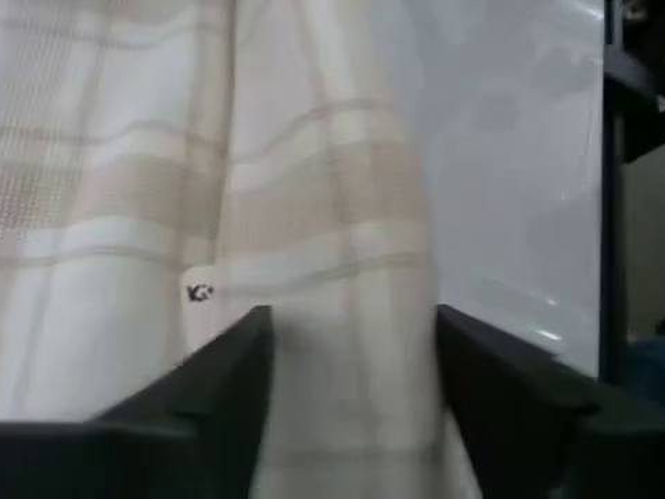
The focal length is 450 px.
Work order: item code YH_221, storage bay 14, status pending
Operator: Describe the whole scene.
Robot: Beige and white plaid fabric hangs or lies in folds across the left and middle of the view, with a small white tag bearing dark marks at one fold. Two blurry dark gripper fingers reach in from the bottom, and a pale, shiny surface with a dark edge is on the right.
Operator: How far would I have to move to get from pixel 417,338 to the spot at 340,277 in a straight line? (in cm) Just the number.
Robot: 2.2
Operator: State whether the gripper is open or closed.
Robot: Open, with its fingers apart
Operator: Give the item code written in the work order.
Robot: YH_221
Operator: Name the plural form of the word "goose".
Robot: Geese
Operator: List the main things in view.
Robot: Plaid fabric, small white tag, dark gripper fingers, pale glossy surface
Operator: Which sits in front relative to the camera, pixel 143,38 or pixel 456,153?
Robot: pixel 143,38
Operator: Guess how far the spot at 340,277 is from the lens. (in cm) Just the number.
Robot: 10.7
Operator: In this picture, how far from the camera is pixel 417,338? (in cm) Just the number.
Robot: 10.0
